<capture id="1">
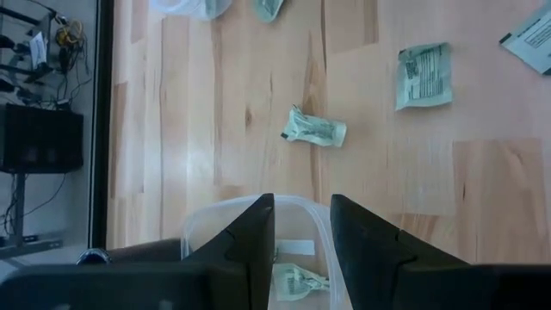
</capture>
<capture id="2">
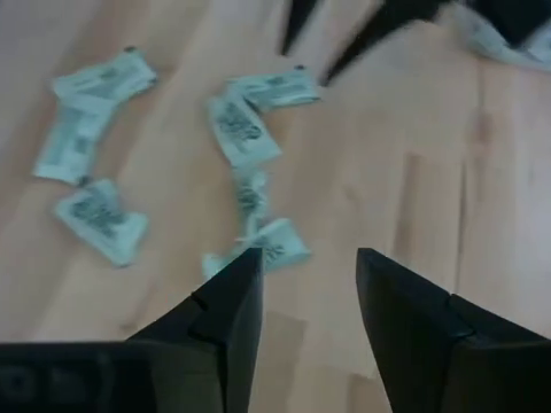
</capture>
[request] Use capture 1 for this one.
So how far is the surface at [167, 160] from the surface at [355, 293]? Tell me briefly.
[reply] Estimated: 0.311 m.
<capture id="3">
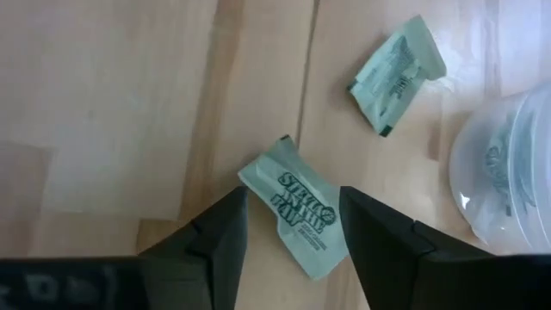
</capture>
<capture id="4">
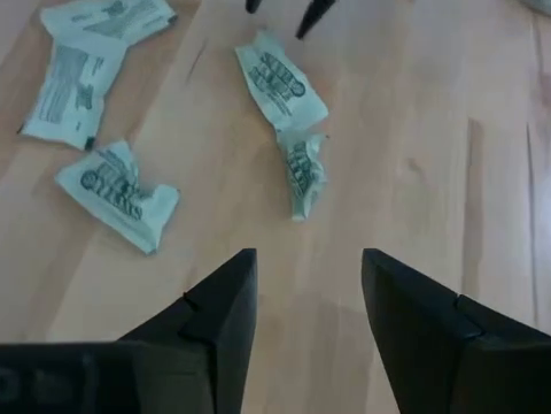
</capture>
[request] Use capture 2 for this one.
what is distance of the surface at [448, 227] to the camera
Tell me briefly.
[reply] The depth is 0.249 m.
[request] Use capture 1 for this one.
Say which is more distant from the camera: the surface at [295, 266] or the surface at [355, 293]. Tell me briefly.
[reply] The surface at [295, 266] sits farther back.
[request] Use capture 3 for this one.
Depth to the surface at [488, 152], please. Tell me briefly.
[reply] Depth: 0.131 m.
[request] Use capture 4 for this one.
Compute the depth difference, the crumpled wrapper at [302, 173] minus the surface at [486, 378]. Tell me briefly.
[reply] By about 0.130 m.
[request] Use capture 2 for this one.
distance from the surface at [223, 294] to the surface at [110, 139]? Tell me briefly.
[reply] My estimate is 0.196 m.
